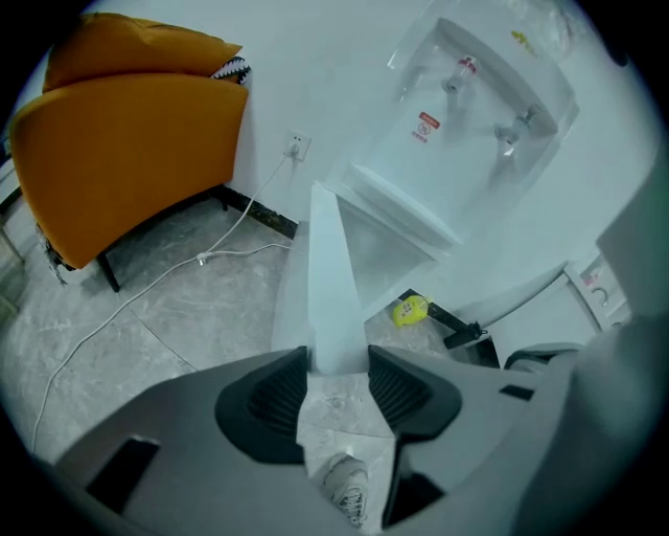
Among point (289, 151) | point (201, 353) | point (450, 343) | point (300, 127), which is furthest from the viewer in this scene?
point (450, 343)

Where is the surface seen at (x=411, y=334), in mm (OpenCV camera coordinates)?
(356, 311, 665)

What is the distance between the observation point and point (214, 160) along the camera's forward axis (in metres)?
0.420

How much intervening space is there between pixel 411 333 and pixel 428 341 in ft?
0.414

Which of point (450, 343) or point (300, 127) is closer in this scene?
point (300, 127)

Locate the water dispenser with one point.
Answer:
(460, 114)

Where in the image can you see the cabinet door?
[328, 277]

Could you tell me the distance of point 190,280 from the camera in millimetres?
394

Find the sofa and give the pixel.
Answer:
(125, 146)

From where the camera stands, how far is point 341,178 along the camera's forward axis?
236 mm

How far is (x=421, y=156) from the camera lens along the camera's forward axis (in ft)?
0.661

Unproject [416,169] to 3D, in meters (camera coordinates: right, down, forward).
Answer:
(0.133, -0.163, 0.216)

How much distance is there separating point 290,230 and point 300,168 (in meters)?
0.277

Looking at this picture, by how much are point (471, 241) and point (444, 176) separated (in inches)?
4.91

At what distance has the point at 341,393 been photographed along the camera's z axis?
39.3 centimetres

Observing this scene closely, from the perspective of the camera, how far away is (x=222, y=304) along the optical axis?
407 millimetres

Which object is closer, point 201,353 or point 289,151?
point 201,353

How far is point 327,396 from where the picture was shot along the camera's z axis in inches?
14.71

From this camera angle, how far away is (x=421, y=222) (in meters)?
0.214

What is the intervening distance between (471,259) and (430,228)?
0.527 metres
